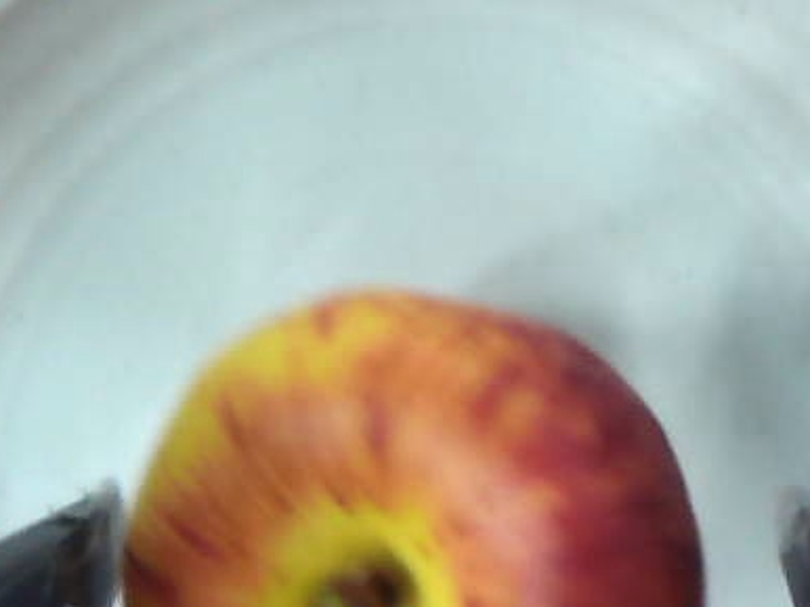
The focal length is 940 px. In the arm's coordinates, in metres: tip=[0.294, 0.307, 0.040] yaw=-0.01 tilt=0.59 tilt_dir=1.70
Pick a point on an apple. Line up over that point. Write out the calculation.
Apple: at (412, 557)
Going straight down, the gripper lands at: (458, 513)
Offset right in the picture ≈ -0.001 m
Offset up in the picture ≈ -0.006 m
Picture right, in the arm's axes = (cos(yaw), sin(yaw)) = (cos(-0.01), sin(-0.01)) = (1.000, -0.010)
Picture up, in the arm's axes = (-sin(yaw), cos(yaw)) = (0.010, 1.000)
Move = offset right × picture right + offset up × picture up = -0.001 × (1.000, -0.010) + (-0.006) × (0.010, 1.000) = (-0.001, -0.006) m
Goal = tip + move = (0.294, 0.307) + (-0.001, -0.006) = (0.293, 0.301) m
Length of the move = √((-0.001)² + (-0.006)²) = 0.006 m
Lined up already (within 0.02 m)? 0.006 < 0.02, so yes
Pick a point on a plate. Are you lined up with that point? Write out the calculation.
Plate: at (506, 103)
Going straight down, the gripper lands at: (458, 513)
Offset right in the picture ≈ 0.006 m
Offset up in the picture ≈ 0.073 m
Picture right, in the arm's axes = (cos(yaw), sin(yaw)) = (cos(-0.01), sin(-0.01)) = (1.000, -0.010)
Picture up, in the arm's axes = (-sin(yaw), cos(yaw)) = (0.010, 1.000)
Move = offset right × picture right + offset up × picture up = 0.006 × (1.000, -0.010) + 0.073 × (0.010, 1.000) = (0.007, 0.073) m
Goal = tip + move = (0.294, 0.307) + (0.007, 0.073) = (0.301, 0.380) m
Length of the move = √(0.007² + 0.073²) = 0.073 m
Lined up (within 0.02 m)? 0.073 ≥ 0.02, so no
